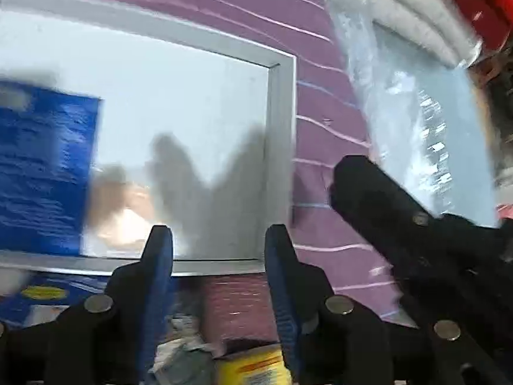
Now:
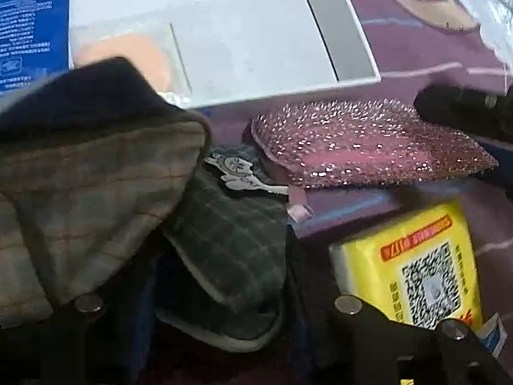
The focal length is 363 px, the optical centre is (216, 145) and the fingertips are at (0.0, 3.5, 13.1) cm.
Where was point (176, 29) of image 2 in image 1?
[168, 186]
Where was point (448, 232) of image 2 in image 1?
[276, 364]
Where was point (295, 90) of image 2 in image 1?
[232, 269]
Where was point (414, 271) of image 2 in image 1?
[252, 379]
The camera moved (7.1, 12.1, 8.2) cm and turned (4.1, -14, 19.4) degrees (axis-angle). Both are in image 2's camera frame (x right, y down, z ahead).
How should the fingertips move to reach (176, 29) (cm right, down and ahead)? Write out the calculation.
Match in image 1: (168, 186)
Lens distortion: small
Corrected for the turn = (168, 186) rotated by (-4.1, 14, -19.4) degrees = (277, 211)
Disparity in y = 211 - 29 = 182 px
Pixels from centre = 211 - 145 = 66 px
Depth = (focal length × move down - pixels from centre × move ahead) / disparity = (363 × 12.1 - 66 × 8.2) / 182 = (4392.3 - 541.2) / 182 = 3851.1 / 182 = 21.2 cm
Right of the camera ≈ -2.4 cm
Down from the camera ≈ -7.1 cm
Offset = (right, down, depth) - fingertips = (-2.4, -7.1, 21.2) - (0.0, 3.5, 13.1) = (-2.4, -10.6, 8.1) cm
Between the fingers? no
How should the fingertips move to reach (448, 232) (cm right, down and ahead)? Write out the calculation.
Match in image 1: (276, 364)
Lens distortion: too large to triangulate
Depth by eye ≈ 12.3 cm
Right of the camera ≈ 9.5 cm
Down from the camera ≈ 3.6 cm
Offset = (right, down, depth) - fingertips = (9.5, 3.6, 12.3) - (0.0, 3.5, 13.1) = (9.5, 0.1, -0.8) cm
Between the fingers? no
